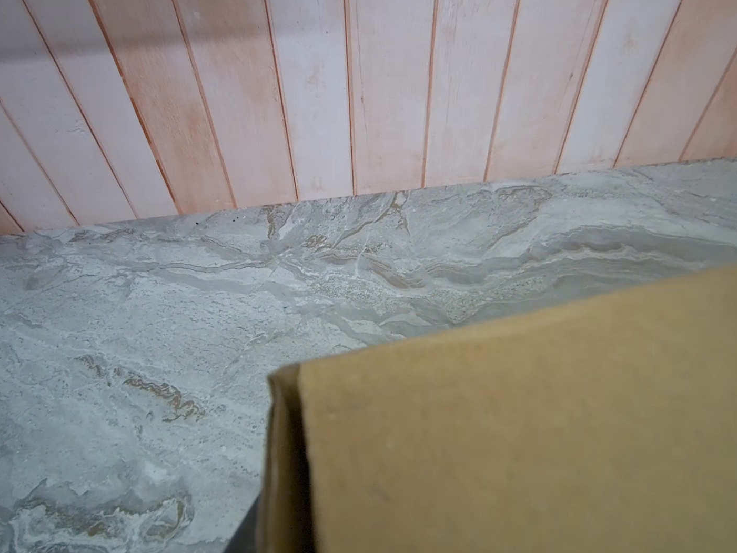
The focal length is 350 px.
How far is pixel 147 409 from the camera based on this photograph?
22.3 centimetres

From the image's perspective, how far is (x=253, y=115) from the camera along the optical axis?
0.348 m

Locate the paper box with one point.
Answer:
(558,438)

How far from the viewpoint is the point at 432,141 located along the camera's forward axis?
0.383 meters

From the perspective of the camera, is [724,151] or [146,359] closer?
[146,359]

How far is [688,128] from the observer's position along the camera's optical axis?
407mm

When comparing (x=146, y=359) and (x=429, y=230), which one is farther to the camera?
(x=429, y=230)

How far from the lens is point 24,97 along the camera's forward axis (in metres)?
0.313

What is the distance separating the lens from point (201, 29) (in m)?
0.304

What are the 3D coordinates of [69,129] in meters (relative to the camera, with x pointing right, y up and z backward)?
(-0.293, 0.134, -0.333)

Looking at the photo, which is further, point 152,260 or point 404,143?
point 404,143

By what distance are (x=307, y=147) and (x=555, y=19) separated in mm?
243

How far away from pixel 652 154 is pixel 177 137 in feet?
1.659

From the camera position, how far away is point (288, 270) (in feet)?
1.035

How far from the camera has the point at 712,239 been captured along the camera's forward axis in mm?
328

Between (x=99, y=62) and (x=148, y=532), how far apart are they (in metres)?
0.353

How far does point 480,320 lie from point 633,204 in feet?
0.714

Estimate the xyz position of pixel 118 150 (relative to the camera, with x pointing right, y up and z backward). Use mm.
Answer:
(-255, 120, -350)
